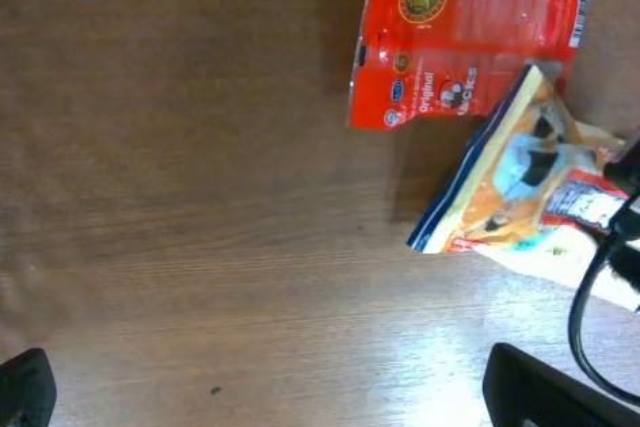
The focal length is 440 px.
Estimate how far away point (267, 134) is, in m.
0.307
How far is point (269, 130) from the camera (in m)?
0.307
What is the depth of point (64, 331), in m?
0.322
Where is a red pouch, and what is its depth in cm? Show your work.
Location: (458, 25)
Edges: (358, 50), (575, 50)
Span in pixels = 575 - 358 = 217 px
Real span ≈ 14.2 cm
Distance from the camera = focal length · real span / span in pixels = 440 · 14.2 / 217 = 28.8 cm
